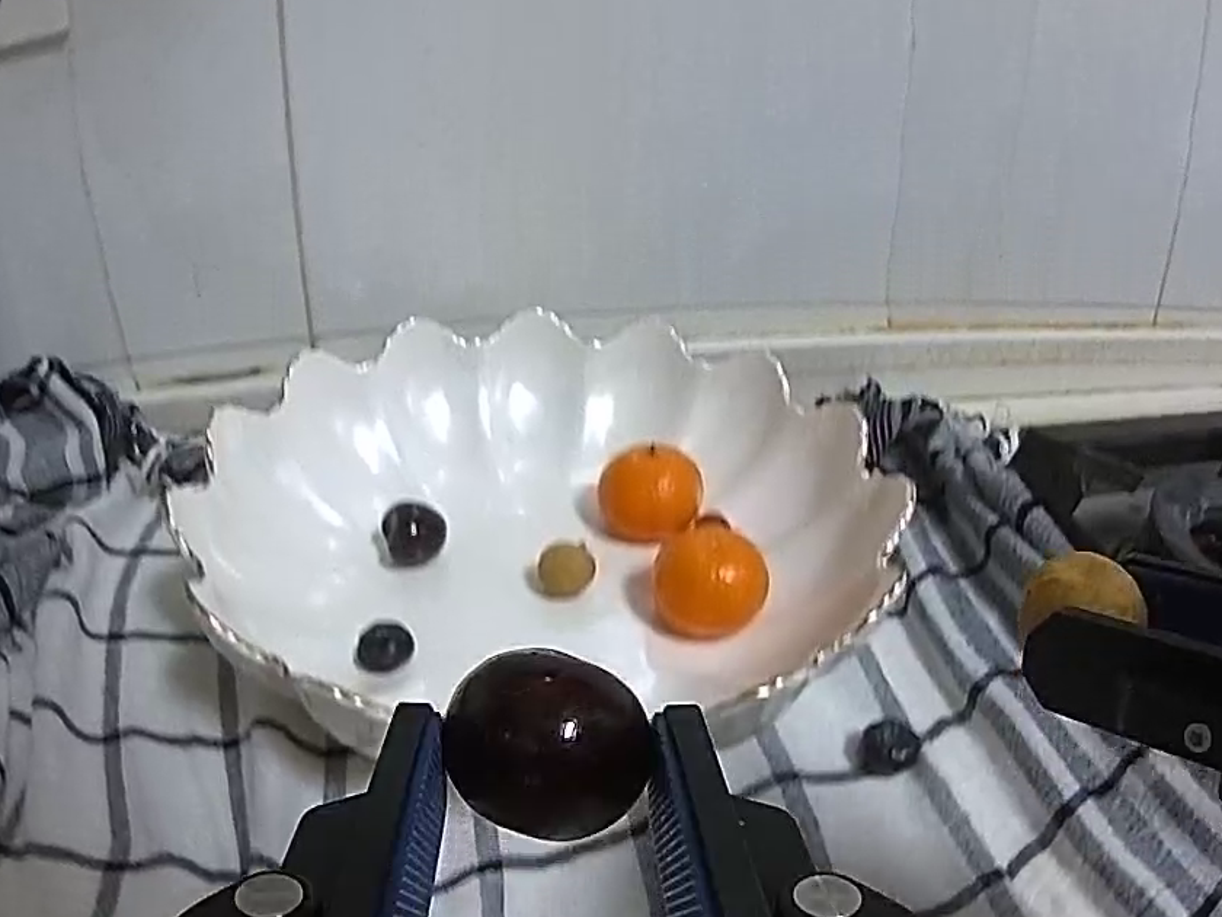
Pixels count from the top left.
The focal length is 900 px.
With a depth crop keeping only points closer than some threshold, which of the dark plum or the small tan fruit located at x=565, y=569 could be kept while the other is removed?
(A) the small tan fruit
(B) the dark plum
B
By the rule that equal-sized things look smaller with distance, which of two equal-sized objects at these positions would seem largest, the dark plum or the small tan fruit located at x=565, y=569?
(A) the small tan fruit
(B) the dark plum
B
